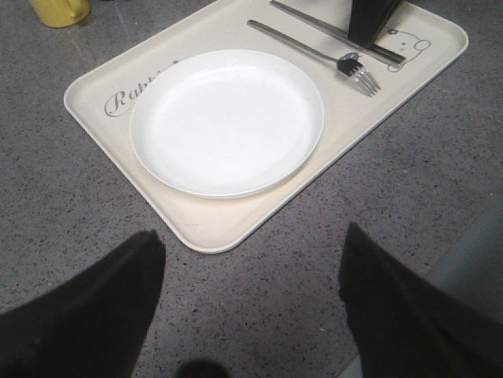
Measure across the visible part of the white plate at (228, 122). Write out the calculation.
Actual size ~ 18.0 cm
Opposite edges: (131, 123), (322, 123)
Size in pixels = 322 - 131 = 191 px
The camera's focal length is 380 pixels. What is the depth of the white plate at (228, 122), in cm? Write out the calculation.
Depth = focal length * actual size / size in pixels = 380 * 18.0 / 191 = 35.8 cm
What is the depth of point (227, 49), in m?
0.451
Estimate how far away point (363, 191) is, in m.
0.332
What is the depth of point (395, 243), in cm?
30.3
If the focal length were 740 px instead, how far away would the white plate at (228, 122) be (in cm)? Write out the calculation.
Depth = focal length * actual size / size in pixels = 740 * 18.0 / 191 = 69.7 cm
